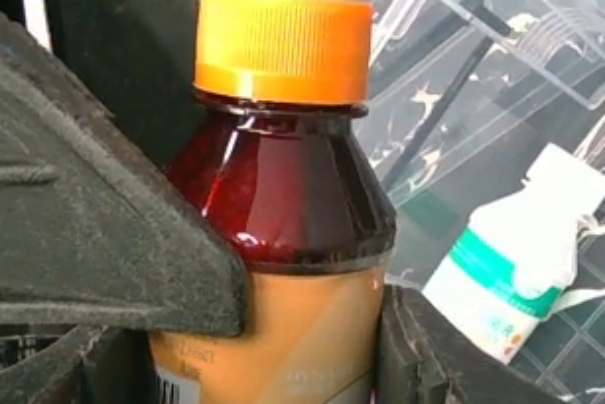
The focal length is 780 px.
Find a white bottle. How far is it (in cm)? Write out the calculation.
Position in the image: (499, 282)
Endpoints: (471, 215), (571, 281)
Size in the image = √((571 − 471)² + (281 − 215)²) = 120 px
True size ≈ 4.5 cm
Depth = focal length × true size ÷ size in the image = 780 × 4.5 ÷ 120 = 29.2 cm
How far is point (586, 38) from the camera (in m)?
0.286
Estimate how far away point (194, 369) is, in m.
0.119
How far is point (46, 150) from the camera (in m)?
0.111
